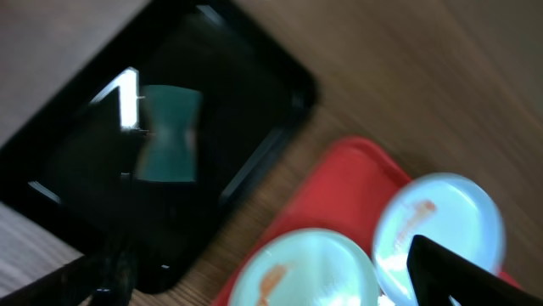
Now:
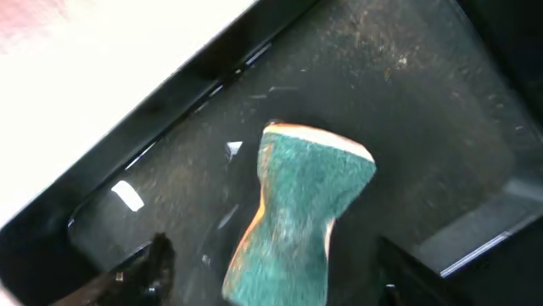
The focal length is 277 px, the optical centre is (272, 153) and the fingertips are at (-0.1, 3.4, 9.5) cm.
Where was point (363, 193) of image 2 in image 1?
[200, 109]
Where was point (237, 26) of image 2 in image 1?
[117, 38]
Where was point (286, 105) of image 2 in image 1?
[154, 79]
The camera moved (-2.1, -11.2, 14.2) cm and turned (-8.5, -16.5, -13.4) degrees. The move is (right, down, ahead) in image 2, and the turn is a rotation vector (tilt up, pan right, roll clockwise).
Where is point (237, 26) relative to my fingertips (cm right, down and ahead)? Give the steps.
In image 1: (117, 38)
Lens distortion: too large to triangulate
Depth: about 11.8 cm
Right of the camera = (x - centre x) * depth / focal length = (237 - 272) * 11.8 / 277 = -1.5 cm
Down from the camera = (y - centre y) * depth / focal length = (26 - 153) * 11.8 / 277 = -5.4 cm
From the fingertips = (right, down, depth) - fingertips = (-1.5, -5.4, 11.8) - (-0.1, 3.4, 9.5) = (-1.4, -8.8, 2.3) cm
Is that point where the fingertips would close? no
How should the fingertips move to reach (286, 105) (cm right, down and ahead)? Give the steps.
In image 1: (154, 79)
Lens distortion: small
Without the rotation = (154, 79) rotated by (8.5, 16.5, 13.4) degrees = (260, 23)
Parallax in y = 23 - 105 = -82 px
Pixels from centre = 23 - 153 = -130 px
Depth = (focal length * move down - pixels from centre * move ahead) / parallax = (277 * (-11.2) - (-130) * 14.2) / (-82) = (-3102.4 - (-1846)) / (-82) = -1256.4 / (-82) = 15.3 cm
Right of the camera = (x - centre x) * depth / focal length = (286 - 272) * 15.3 / 277 = 0.8 cm
Down from the camera = (y - centre y) * depth / focal length = (105 - 153) * 15.3 / 277 = -2.7 cm
From the fingertips = (right, down, depth) - fingertips = (0.8, -2.7, 15.3) - (-0.1, 3.4, 9.5) = (0.9, -6.1, 5.8) cm
Is that point where the fingertips would close? no
